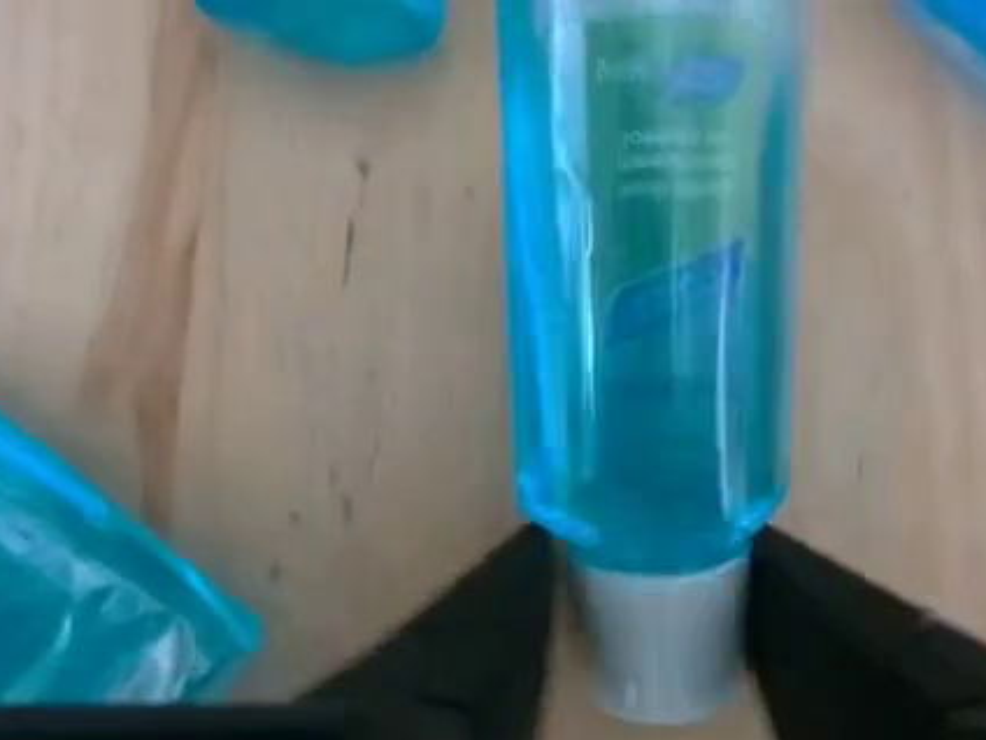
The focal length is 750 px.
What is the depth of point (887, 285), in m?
0.120
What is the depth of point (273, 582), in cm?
10.5
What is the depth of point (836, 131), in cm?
12.2
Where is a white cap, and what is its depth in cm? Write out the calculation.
Position in the image: (663, 617)
Endpoints: (596, 644), (740, 640)
Span in the image = sqrt((740 - 596)^2 + (644 - 640)^2) = 144 px
True span: about 1.8 cm
Distance from the camera = focal length * true span / span in the image = 750 * 1.8 / 144 = 9.4 cm
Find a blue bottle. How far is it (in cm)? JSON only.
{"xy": [647, 82], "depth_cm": 8.1}
